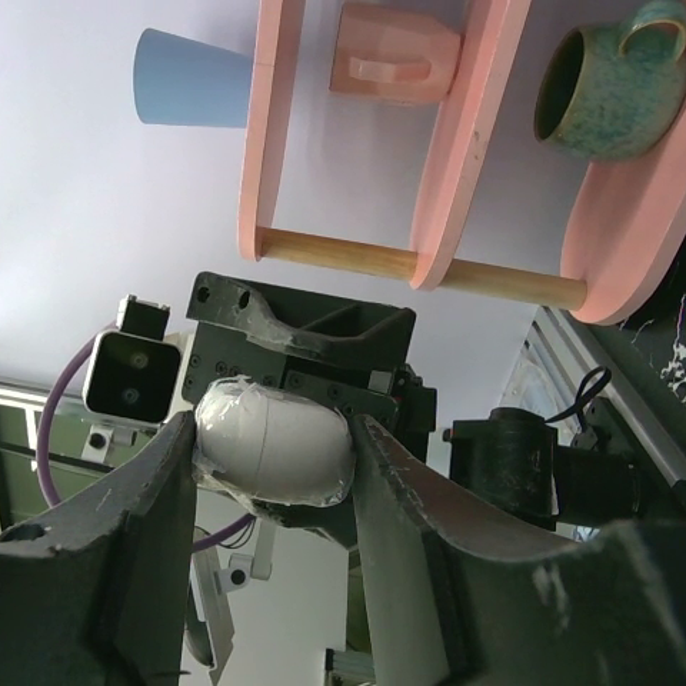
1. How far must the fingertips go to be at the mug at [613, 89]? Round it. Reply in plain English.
The gap between the jaw tips and the mug at [613, 89] is about 43 centimetres.
